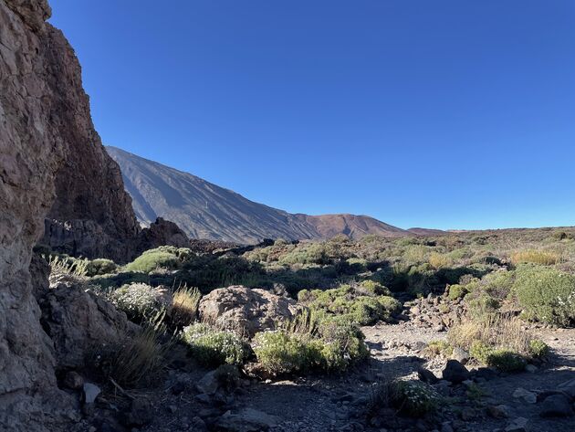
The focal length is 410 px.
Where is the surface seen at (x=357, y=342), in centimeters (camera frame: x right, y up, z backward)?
(108, -195, -634)

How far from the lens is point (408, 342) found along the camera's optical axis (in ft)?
26.7

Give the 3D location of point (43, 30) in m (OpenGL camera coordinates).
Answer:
(-2.60, 1.98, -4.39)

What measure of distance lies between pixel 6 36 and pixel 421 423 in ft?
17.6

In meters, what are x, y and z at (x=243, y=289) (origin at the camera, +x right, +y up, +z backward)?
(-0.89, -1.46, -8.24)

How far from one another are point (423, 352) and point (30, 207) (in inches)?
246

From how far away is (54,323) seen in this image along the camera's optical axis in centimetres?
440

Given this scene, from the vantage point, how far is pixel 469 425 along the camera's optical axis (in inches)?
164

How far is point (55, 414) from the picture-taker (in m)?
3.36

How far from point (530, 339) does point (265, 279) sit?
8630 millimetres

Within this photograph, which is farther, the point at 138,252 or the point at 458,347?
the point at 138,252

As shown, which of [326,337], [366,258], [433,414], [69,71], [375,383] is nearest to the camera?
[433,414]

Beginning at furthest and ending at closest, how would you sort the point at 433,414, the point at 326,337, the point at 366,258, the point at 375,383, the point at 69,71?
the point at 69,71 → the point at 366,258 → the point at 326,337 → the point at 375,383 → the point at 433,414

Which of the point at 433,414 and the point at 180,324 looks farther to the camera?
the point at 180,324

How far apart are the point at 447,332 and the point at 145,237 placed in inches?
907

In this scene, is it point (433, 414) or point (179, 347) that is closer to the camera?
point (433, 414)

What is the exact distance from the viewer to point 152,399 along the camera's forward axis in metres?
4.34

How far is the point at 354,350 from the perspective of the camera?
20.3ft

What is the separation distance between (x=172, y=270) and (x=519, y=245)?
18.7 meters

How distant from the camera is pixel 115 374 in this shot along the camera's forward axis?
172 inches

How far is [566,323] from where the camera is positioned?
8133mm

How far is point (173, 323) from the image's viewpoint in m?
7.22

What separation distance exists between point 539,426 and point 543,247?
54.9 ft
